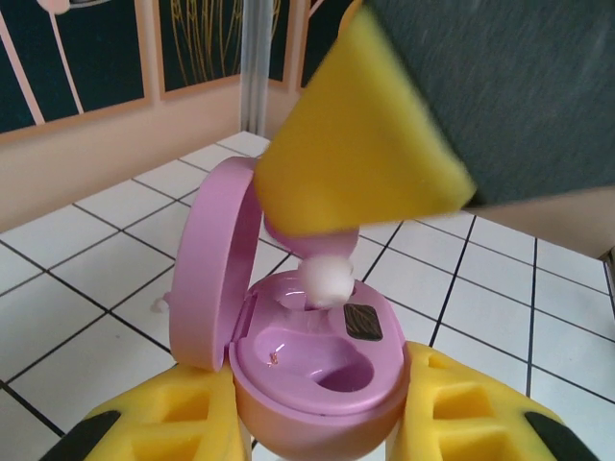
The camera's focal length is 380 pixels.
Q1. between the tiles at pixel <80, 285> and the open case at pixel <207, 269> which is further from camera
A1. the tiles

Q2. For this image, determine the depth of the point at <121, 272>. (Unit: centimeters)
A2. about 43.4 centimeters

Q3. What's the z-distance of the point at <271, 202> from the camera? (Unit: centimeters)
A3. about 7.7 centimeters

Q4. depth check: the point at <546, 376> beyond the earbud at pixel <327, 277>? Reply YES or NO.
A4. YES

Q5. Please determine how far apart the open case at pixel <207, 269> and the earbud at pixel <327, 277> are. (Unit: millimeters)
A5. about 25 millimeters

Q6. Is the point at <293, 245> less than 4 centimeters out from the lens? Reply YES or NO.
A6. NO

